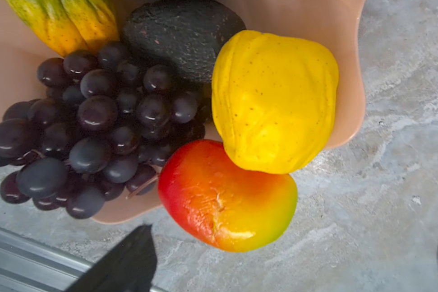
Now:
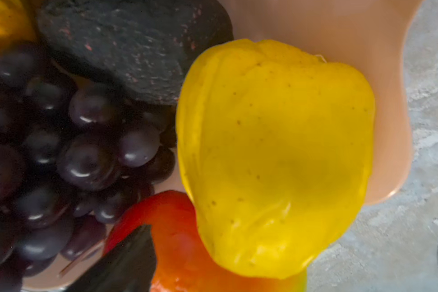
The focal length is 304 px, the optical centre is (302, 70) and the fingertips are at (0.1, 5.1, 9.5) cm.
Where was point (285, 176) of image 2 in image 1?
[277, 93]
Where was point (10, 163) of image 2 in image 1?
[111, 107]
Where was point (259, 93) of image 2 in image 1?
[262, 47]
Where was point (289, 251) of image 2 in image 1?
[281, 149]
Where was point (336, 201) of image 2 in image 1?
[309, 113]
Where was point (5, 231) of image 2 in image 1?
[104, 149]
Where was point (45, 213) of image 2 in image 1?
[126, 144]
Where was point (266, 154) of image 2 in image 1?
[266, 79]
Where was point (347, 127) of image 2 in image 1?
[314, 69]
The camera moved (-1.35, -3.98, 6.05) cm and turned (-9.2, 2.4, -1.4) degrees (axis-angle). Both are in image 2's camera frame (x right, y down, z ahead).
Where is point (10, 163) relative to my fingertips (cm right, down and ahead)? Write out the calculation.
In image 1: (111, 107)
Lens distortion: small
With the camera's turn undone = (111, 107) rotated by (9.2, -2.4, 1.4) degrees = (94, 53)
Disparity in y = 53 - 163 = -110 px
Pixels from centre = 53 - 70 = -17 px
Depth = (focal length · move down - pixels from centre · move ahead) / disparity = (304 · (-3.98) - (-17) · 6.05) / (-110) = (-1209.92 - (-102.85)) / (-110) = -1107.07 / (-110) = 10.1 cm
Right of the camera ≈ -9.7 cm
Down from the camera ≈ 2.9 cm
From the fingertips = (right, down, depth) - fingertips = (-9.7, 2.9, 10.1) - (0.1, 5.1, 9.5) = (-9.8, -2.2, 0.6) cm
Would closing now pinch that exact spot? no
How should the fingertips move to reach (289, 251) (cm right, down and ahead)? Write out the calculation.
In image 1: (281, 149)
Lens distortion: small
With the camera's turn undone = (281, 149) rotated by (9.2, -2.4, 1.4) degrees = (268, 98)
Disparity in y = 98 - 251 = -153 px
Pixels from centre = 98 - 70 = 28 px
Depth = (focal length · move down - pixels from centre · move ahead) / disparity = (304 · (-3.98) - 28 · 6.05) / (-153) = (-1209.92 - 169.4) / (-153) = -1379.32 / (-153) = 9.0 cm
Right of the camera ≈ -0.4 cm
Down from the camera ≈ 5.0 cm
From the fingertips = (right, down, depth) - fingertips = (-0.4, 5.0, 9.0) - (0.1, 5.1, 9.5) = (-0.5, -0.1, -0.5) cm
Would closing now pinch that exact spot? yes
